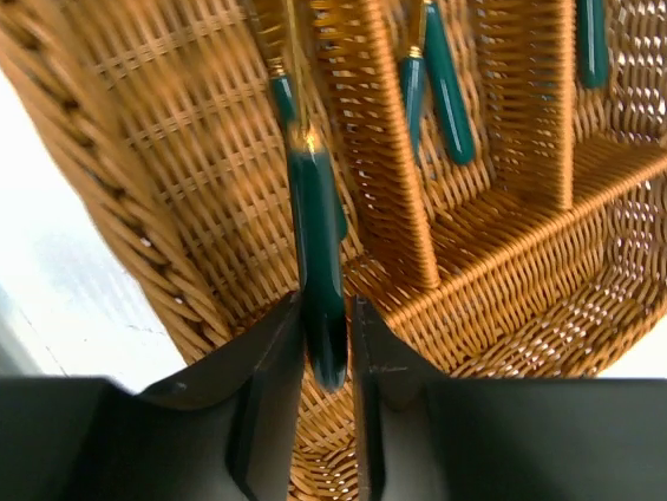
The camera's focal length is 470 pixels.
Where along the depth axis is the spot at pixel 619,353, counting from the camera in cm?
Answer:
about 29.3 cm
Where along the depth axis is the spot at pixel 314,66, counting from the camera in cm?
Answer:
about 19.9 cm
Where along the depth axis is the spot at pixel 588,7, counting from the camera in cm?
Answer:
about 23.8 cm
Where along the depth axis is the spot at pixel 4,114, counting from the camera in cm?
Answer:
about 16.5 cm
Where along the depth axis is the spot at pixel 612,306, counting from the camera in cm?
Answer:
about 31.4 cm
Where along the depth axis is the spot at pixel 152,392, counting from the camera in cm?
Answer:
about 7.2 cm
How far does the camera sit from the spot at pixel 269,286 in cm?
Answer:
about 22.5 cm
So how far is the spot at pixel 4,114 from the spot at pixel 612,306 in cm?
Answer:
about 35.4 cm
